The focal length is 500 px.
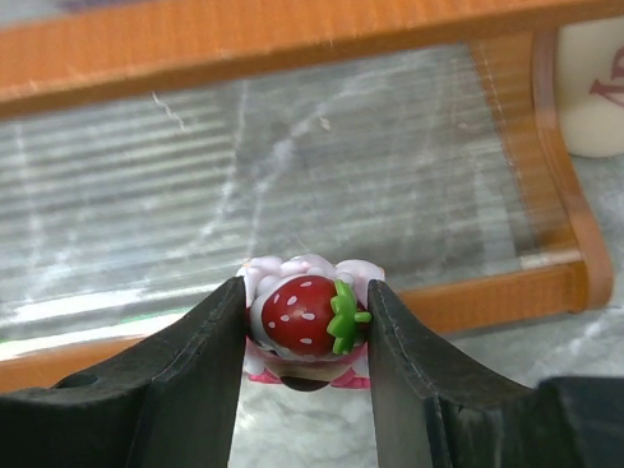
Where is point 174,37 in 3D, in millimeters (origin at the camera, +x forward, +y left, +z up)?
(110, 30, 43)

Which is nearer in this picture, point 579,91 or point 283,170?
point 579,91

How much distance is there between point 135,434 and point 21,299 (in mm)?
239

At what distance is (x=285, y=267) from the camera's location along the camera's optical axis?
15.1cm

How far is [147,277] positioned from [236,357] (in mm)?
151

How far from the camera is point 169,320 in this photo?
250mm

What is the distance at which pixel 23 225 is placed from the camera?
10.94 inches

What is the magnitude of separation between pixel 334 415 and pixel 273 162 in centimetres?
13.6

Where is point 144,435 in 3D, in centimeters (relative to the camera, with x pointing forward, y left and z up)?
(6.4, 2.1, -2.6)

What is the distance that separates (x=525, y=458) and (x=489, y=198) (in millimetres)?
238

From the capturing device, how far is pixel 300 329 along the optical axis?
12.4 cm

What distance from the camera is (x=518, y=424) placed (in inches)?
1.47

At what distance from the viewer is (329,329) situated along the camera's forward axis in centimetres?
12.2

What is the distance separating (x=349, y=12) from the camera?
110mm

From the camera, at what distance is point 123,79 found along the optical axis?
110 mm

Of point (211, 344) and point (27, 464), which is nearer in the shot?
point (27, 464)

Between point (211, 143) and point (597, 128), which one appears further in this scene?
point (211, 143)

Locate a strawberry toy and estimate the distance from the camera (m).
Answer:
(304, 313), 0.124 m
